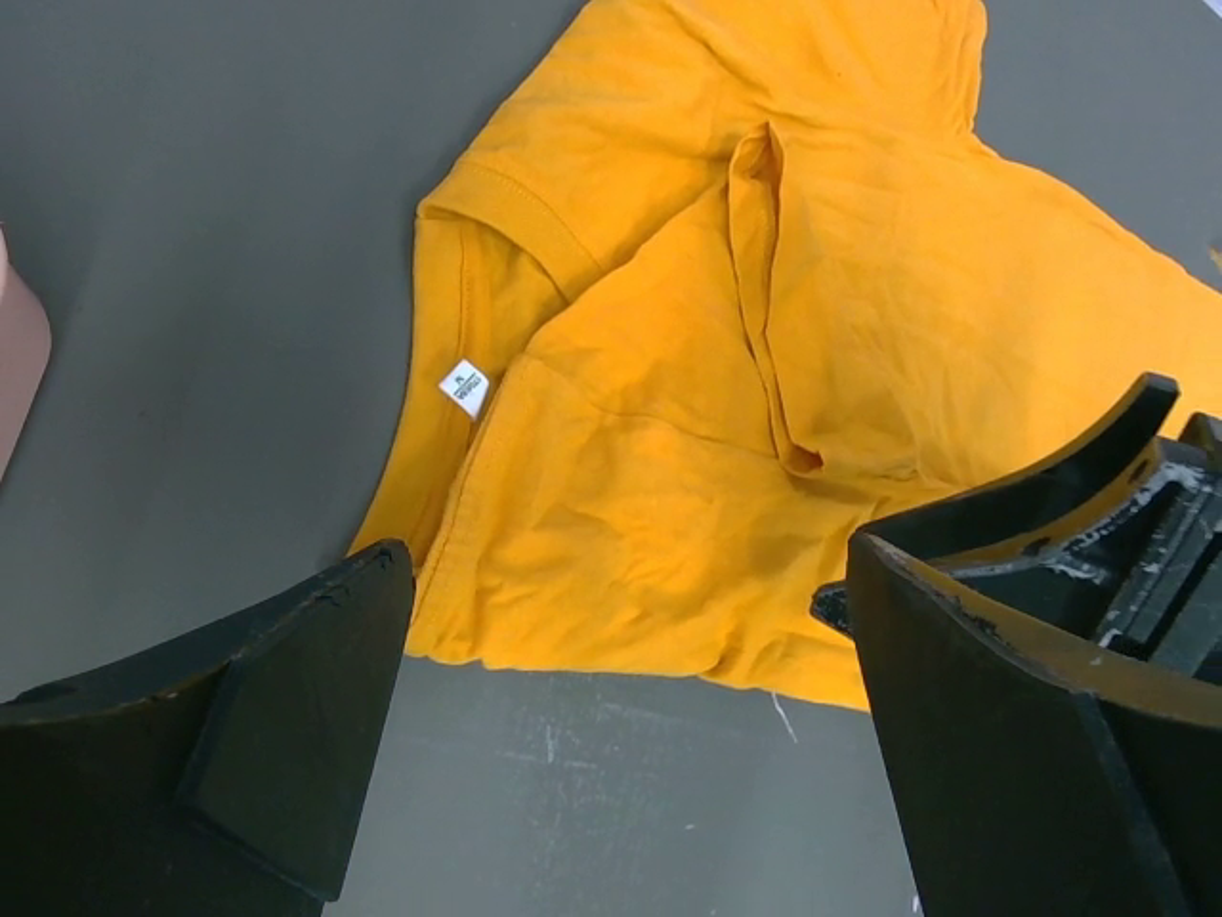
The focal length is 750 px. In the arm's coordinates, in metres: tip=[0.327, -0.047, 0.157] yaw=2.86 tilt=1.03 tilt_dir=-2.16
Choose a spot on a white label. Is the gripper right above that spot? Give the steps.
White label: pixel (468, 386)
Spot straight below the gripper: (484, 544)
Gap right in the image: about -0.003 m
Gap up in the image: about 0.053 m
Image right, in the arm's axes = (cos(yaw), sin(yaw)) = (cos(2.86), sin(2.86)) = (-0.961, 0.278)
Image up, in the arm's axes = (-sin(yaw), cos(yaw)) = (-0.278, -0.961)
Move = gap right * image right + gap up * image up = -0.003 * (-0.961, 0.278) + 0.053 * (-0.278, -0.961) = (-0.012, -0.052) m
Goal = tip + move = (0.327, -0.047) + (-0.012, -0.052) = (0.315, -0.099) m
Length of the move = sqrt((-0.012)^2 + (-0.052)^2) = 0.053 m
Lined up (within 0.02 m)? 0.053 >= 0.02, so no
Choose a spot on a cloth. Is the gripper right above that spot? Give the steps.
Cloth: pixel (770, 314)
Spot straight below the gripper: (484, 544)
Gap right in the image: about 0.126 m
Gap up in the image: about 0.095 m
Image right, in the arm's axes = (cos(yaw), sin(yaw)) = (cos(2.86), sin(2.86)) = (-0.961, 0.278)
Image up, in the arm's axes = (-sin(yaw), cos(yaw)) = (-0.278, -0.961)
Move = gap right * image right + gap up * image up = 0.126 * (-0.961, 0.278) + 0.095 * (-0.278, -0.961) = (-0.147, -0.056) m
Goal = tip + move = (0.327, -0.047) + (-0.147, -0.056) = (0.180, -0.103) m
Length of the move = sqrt((-0.147)^2 + (-0.056)^2) = 0.157 m
Lined up (within 0.02 m)? 0.157 >= 0.02, so no
